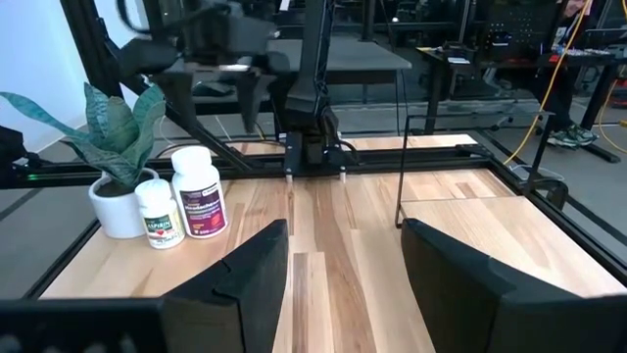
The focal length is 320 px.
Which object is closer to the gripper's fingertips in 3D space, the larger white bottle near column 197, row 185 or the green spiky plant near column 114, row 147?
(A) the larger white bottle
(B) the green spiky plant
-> A
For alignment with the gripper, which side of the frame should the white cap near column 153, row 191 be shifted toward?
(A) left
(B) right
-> B
